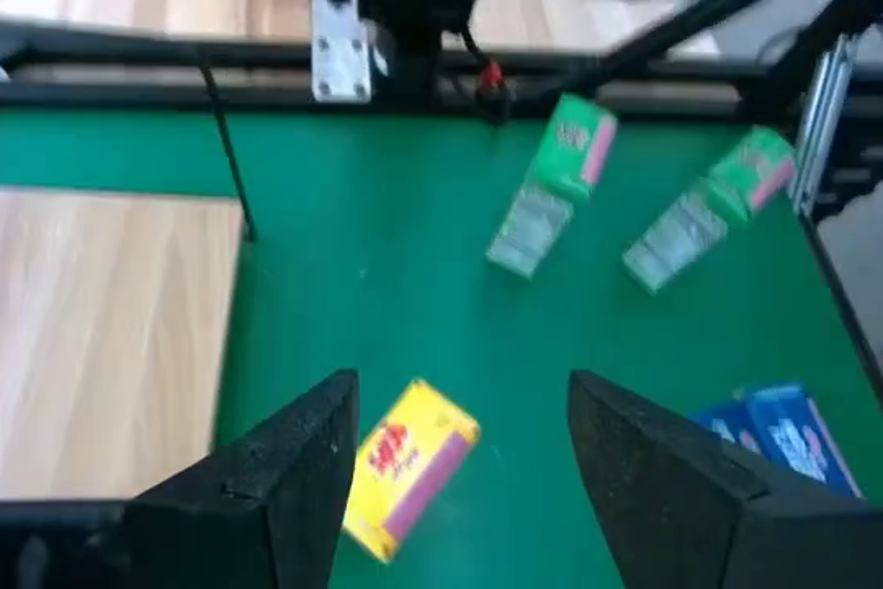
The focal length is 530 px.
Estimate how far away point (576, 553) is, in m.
0.351
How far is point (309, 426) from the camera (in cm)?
7.8
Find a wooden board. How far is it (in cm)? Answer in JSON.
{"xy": [58, 321], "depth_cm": 32.6}
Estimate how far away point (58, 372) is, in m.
0.314
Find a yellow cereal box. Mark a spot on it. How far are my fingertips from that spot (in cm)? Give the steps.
Where the fingertips would meet: pixel (466, 392), depth: about 11.0 cm
Yellow cereal box: pixel (414, 450), depth: about 24.2 cm
Ahead = object depth - fingertip depth = 24.2 - 11.0 = 13.2 cm
Right of the fingertips: about -1.1 cm
Down from the fingertips: about 5.0 cm
Distance = sqrt(ahead^2 + right^2 + down^2) = sqrt(13.2^2 + (-1.1)^2 + 5.0^2) = 14.2 cm
